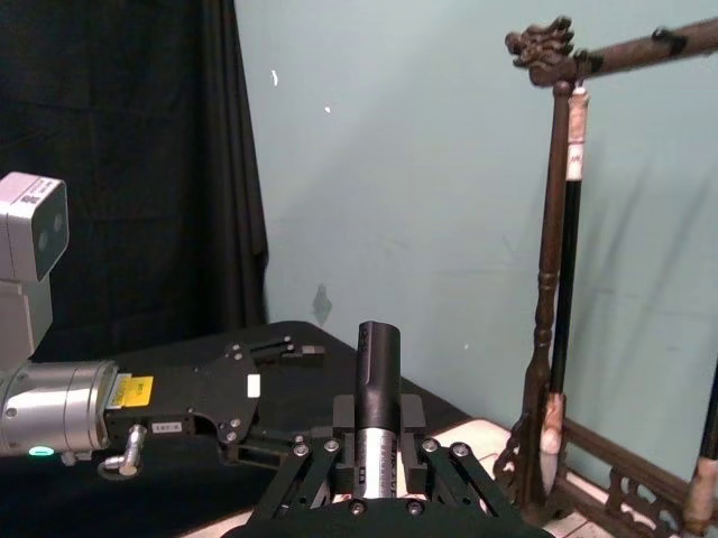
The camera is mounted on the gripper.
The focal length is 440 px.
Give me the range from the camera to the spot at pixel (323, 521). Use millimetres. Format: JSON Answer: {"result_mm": 106}
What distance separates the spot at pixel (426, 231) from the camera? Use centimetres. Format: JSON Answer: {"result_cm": 53.8}
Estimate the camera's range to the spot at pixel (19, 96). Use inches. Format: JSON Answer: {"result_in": 26.9}
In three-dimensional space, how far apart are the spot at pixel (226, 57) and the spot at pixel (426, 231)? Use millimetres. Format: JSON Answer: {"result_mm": 586}
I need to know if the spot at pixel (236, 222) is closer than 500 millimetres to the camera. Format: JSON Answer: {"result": false}
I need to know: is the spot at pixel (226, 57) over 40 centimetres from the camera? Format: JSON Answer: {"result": true}
